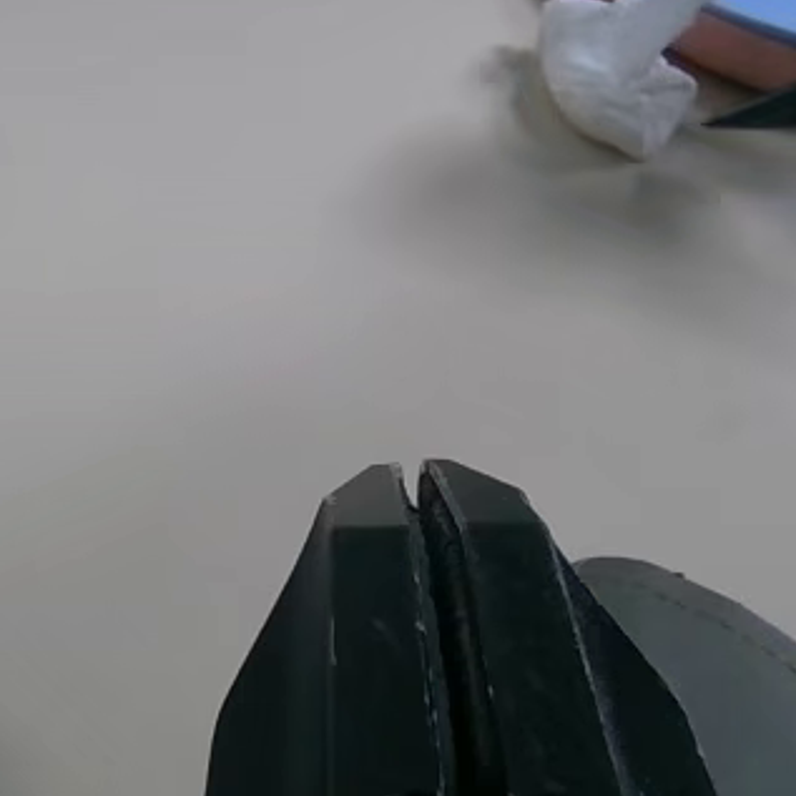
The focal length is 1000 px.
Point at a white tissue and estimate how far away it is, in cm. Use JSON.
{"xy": [611, 84], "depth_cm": 30.7}
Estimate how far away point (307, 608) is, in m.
0.073
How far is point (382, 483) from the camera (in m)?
0.088
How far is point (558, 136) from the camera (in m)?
0.308
